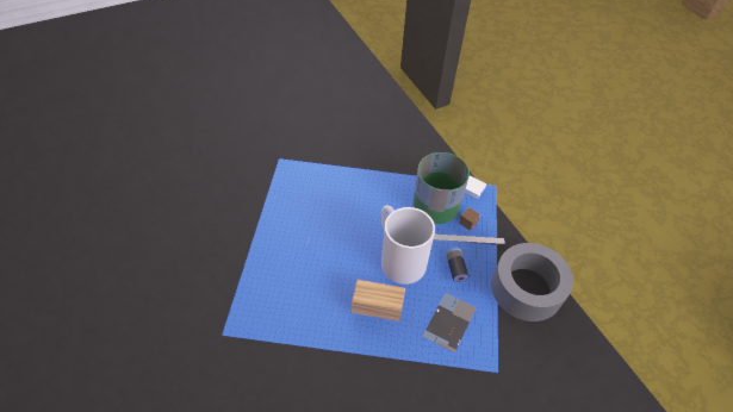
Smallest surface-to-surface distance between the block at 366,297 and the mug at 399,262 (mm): 28
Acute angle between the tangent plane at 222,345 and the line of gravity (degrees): 90
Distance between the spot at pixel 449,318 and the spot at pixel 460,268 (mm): 82
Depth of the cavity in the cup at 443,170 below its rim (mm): 85
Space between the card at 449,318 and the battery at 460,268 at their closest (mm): 24
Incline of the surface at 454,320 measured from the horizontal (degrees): 0
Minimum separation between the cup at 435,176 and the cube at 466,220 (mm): 12
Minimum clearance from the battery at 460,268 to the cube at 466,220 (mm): 56
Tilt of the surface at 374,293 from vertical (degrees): 90
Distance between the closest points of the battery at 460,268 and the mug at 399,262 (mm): 33
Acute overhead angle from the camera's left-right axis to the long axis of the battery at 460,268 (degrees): 82
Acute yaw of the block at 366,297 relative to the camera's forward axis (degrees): 81
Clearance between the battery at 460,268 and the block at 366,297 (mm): 86
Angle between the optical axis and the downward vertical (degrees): 39
